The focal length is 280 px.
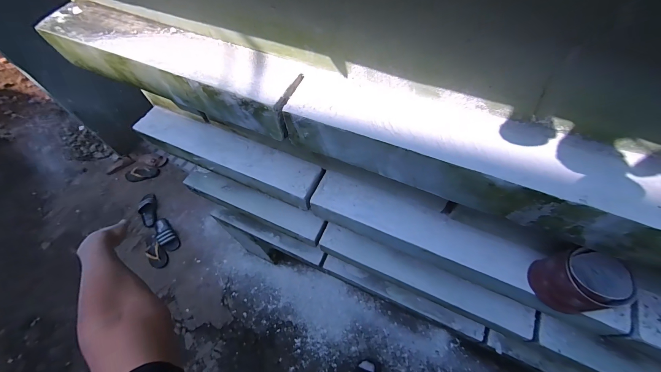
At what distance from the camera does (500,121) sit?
339mm

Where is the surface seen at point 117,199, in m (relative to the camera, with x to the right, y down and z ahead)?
(-1.452, 0.095, 1.897)

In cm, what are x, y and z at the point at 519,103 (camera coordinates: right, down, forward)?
(21.4, -9.3, 31.5)

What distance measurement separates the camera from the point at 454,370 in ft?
4.203

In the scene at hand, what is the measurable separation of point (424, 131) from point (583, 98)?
0.158m

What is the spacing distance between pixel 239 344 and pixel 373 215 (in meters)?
1.245

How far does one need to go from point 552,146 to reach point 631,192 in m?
0.082

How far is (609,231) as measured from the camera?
11.47 inches

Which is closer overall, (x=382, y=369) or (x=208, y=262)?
(x=382, y=369)

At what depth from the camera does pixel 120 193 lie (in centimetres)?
192.8

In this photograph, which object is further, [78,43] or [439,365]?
[439,365]

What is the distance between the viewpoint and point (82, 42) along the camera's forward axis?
47.3cm

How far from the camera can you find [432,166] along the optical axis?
1.095 feet

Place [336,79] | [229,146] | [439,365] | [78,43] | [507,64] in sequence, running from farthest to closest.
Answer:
[439,365] → [229,146] → [78,43] → [336,79] → [507,64]

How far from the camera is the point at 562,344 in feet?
2.223

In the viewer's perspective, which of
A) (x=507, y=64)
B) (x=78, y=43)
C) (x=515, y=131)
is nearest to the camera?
(x=507, y=64)

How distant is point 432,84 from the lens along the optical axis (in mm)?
343

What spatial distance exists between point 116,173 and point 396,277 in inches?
88.07

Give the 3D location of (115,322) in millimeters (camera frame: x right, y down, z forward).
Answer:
(-240, 152, 310)

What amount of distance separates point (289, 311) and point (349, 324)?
321 millimetres

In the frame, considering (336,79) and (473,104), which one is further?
(336,79)

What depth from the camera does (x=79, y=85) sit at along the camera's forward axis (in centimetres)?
170.8

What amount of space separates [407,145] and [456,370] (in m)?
1.395
